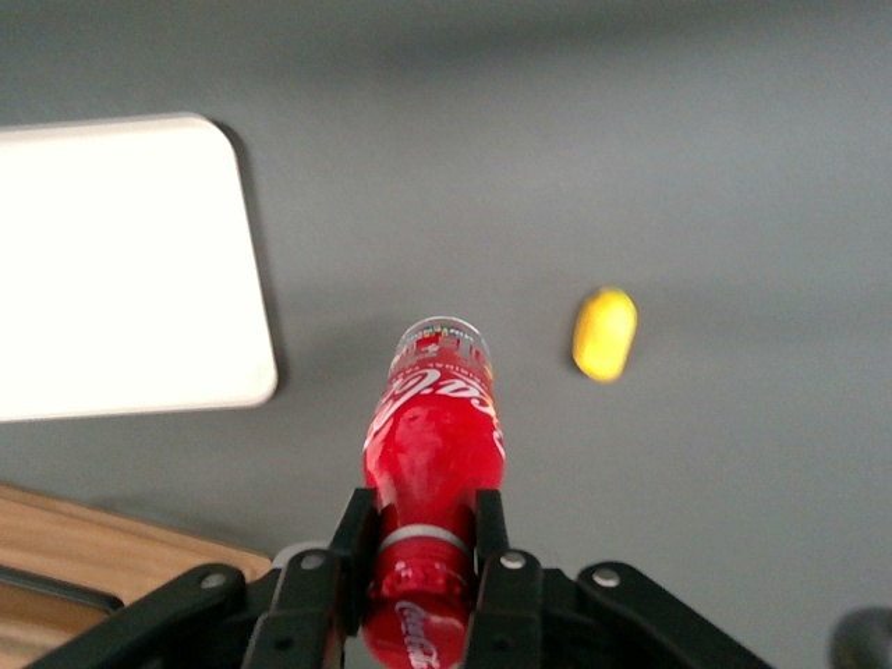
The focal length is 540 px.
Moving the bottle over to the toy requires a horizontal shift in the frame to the right.
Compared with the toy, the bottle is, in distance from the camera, closer.
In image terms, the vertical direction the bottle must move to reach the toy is up.
